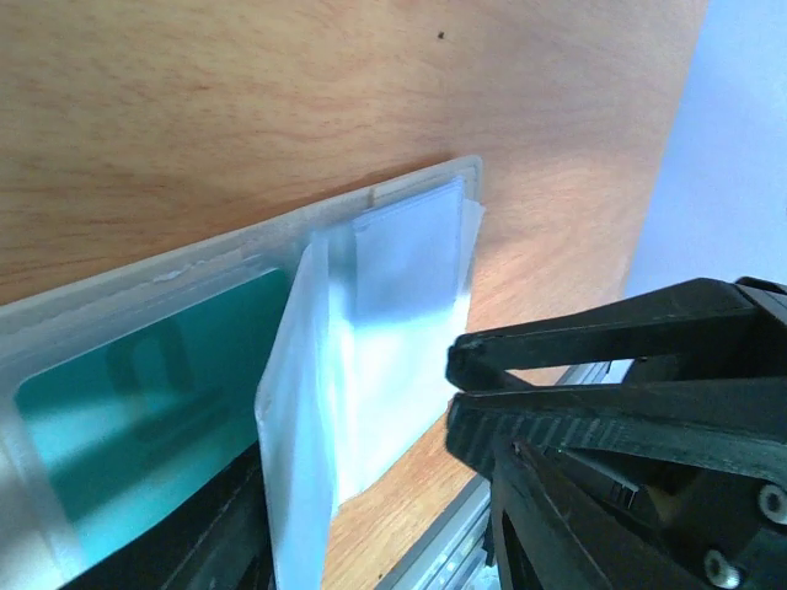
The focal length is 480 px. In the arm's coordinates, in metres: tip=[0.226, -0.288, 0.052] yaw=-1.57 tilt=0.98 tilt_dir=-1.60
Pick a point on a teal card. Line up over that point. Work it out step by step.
Teal card: at (140, 418)
Where the gripper would land: (257, 389)
Error right in the image: about -0.027 m
Error up in the image: about 0.010 m, after correcting for the viewing angle (in raw pixels, the point is below the landing spot)
Image right, in the arm's axes = (cos(yaw), sin(yaw)) = (cos(-1.57), sin(-1.57)) = (0.001, -1.000)
Image up, in the arm's axes = (-sin(yaw), cos(yaw)) = (1.000, 0.001)
Move = error right * image right + error up * image up = -0.027 * (0.001, -1.000) + 0.010 * (1.000, 0.001) = (0.010, 0.027) m
Goal = tip + move = (0.226, -0.288) + (0.010, 0.027) = (0.236, -0.261) m
Length of the move = sqrt(0.010^2 + 0.027^2) = 0.029 m
Lined up already (within 0.02 m)? 0.029 >= 0.02, so no
